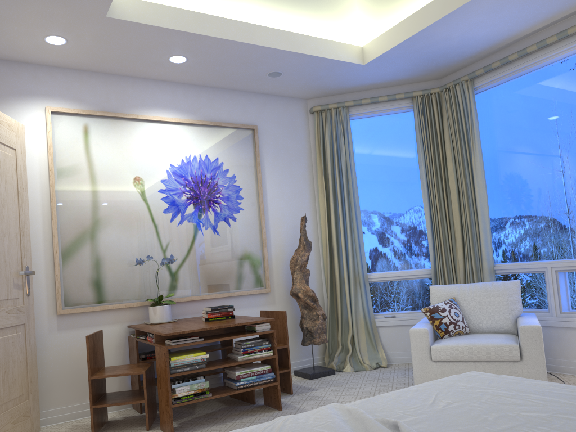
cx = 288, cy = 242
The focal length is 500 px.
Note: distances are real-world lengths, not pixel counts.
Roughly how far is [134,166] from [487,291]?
277cm

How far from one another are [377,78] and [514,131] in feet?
3.99

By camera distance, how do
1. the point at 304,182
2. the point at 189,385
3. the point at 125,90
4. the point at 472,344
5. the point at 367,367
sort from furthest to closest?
the point at 304,182
the point at 367,367
the point at 125,90
the point at 472,344
the point at 189,385

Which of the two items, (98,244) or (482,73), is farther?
(482,73)

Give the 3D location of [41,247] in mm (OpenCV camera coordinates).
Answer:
(-1697, 35, 3427)

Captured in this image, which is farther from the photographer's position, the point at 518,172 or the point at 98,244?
the point at 518,172

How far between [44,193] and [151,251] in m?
0.84

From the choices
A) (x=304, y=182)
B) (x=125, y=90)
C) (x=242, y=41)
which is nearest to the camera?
(x=242, y=41)

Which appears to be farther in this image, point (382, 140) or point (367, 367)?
point (382, 140)

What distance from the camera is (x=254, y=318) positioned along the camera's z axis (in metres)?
3.43

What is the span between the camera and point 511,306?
3.48 meters

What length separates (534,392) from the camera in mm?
1381

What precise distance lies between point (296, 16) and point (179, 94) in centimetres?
111

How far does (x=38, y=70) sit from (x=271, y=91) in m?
1.86

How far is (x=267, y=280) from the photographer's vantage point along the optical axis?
429 cm

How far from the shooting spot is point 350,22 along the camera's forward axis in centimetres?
392

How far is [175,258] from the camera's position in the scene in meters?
3.90

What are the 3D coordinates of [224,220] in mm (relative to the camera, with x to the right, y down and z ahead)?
(-527, -188, 4150)

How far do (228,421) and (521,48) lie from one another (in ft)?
11.3

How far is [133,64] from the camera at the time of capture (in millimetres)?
3655

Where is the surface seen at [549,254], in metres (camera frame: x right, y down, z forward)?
(1.97, 0.09, 3.75)

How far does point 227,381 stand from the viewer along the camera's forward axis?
10.6 ft

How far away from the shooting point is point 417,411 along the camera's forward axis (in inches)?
50.9
